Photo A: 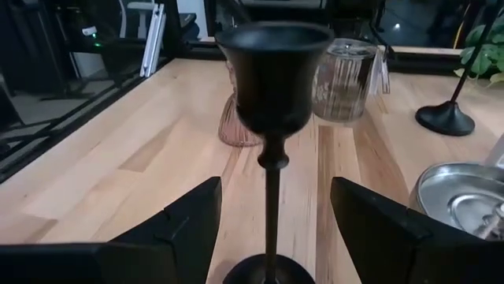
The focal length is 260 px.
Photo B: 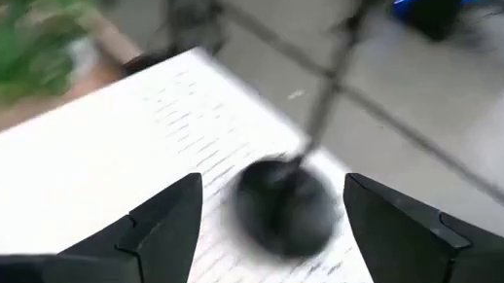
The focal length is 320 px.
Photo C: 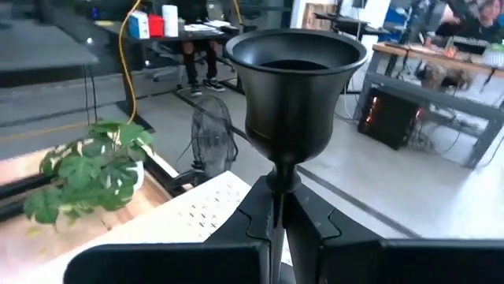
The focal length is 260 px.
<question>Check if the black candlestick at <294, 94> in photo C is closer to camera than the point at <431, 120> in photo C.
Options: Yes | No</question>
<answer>Yes</answer>
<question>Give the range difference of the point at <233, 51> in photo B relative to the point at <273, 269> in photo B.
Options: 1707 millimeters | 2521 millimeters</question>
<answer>1707 millimeters</answer>
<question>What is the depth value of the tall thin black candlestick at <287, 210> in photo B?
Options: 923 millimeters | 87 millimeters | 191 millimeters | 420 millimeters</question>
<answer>191 millimeters</answer>
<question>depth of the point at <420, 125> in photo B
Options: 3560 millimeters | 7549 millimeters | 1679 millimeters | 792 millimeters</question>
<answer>1679 millimeters</answer>
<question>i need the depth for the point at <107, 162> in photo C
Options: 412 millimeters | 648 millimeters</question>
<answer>412 millimeters</answer>
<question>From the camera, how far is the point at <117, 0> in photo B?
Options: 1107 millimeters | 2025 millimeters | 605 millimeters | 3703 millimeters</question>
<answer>2025 millimeters</answer>
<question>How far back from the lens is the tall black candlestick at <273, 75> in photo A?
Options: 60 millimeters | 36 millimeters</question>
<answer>60 millimeters</answer>
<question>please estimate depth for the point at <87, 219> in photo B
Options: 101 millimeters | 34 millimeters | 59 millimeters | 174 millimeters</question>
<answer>174 millimeters</answer>
